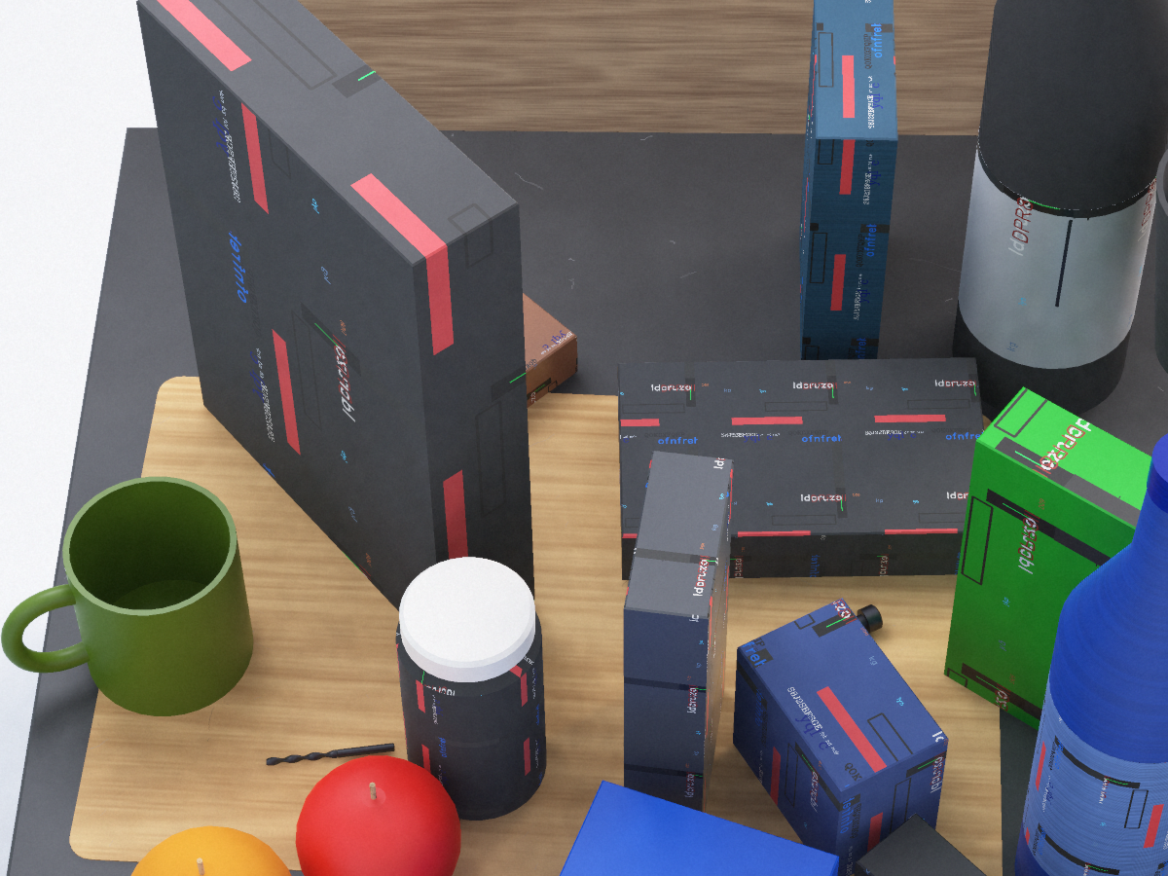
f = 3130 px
Taking 3m as the threshold, is the jar located at (x=473, y=684) beyond it from the camera? Return a boolean.
false
How far is it from the spot at pixel (x=654, y=844) over to the box located at (x=677, y=628)? Answer in m. Roughly is fine.
0.1
Estimate the camera's range to the box located at (x=677, y=628). Answer in m. Roughly is fine.
1.3
Give me the direct distance from the spot at pixel (x=568, y=146) to the jar located at (x=473, y=684). Answer in m. Roughly is fine.
0.4
